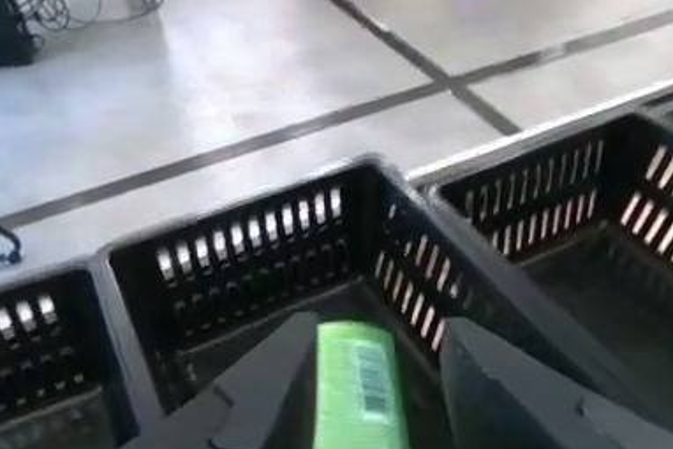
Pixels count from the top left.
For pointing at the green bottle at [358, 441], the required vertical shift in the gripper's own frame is down.
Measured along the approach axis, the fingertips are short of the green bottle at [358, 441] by 4 centimetres.
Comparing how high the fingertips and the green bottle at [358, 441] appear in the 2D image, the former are higher.
